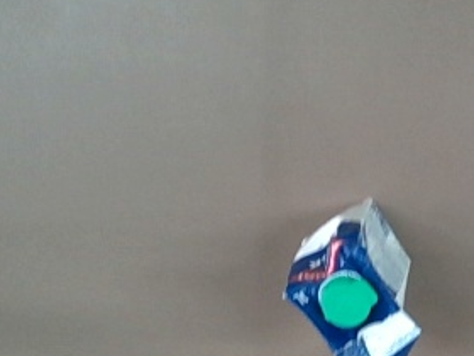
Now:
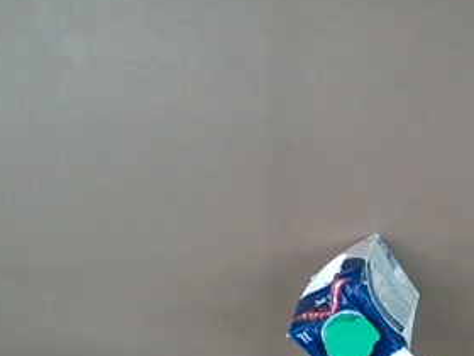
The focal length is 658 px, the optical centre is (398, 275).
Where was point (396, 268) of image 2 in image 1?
[389, 234]
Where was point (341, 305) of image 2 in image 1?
[338, 267]
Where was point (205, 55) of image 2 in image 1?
[200, 9]
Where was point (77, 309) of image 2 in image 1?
[62, 267]
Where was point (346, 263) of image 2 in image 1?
[342, 226]
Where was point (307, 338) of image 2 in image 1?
[303, 299]
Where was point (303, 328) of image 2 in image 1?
[300, 288]
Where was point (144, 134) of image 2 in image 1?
[135, 89]
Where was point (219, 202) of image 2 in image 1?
[210, 162]
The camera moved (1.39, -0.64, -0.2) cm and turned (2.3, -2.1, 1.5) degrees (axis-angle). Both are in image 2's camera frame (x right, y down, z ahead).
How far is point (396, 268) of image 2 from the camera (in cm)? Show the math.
In image 1: (389, 234)
Lens distortion: small
Without the rotation = (389, 234) rotated by (-2.3, 2.1, -1.5) degrees = (412, 260)
Shift in x = 412 - 396 = 16 px
Pixels from centre = 412 - 398 = 14 px
Depth = (focal length * move right - pixels from centre * move ahead) / shift = (658 * 1.39 - 14 * (-0.2)) / 16 = (914.62 - (-2.8)) / 16 = 917.42 / 16 = 57.3 cm
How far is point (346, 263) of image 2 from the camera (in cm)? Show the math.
In image 1: (342, 226)
Lens distortion: small
Without the rotation = (342, 226) rotated by (-2.3, 2.1, -1.5) degrees = (365, 254)
Shift in x = 365 - 346 = 19 px
Pixels from centre = 365 - 398 = -33 px
Depth = (focal length * move right - pixels from centre * move ahead) / shift = (658 * 1.39 - (-33) * (-0.2)) / 19 = (914.62 - 6.6) / 19 = 908.02 / 19 = 47.8 cm
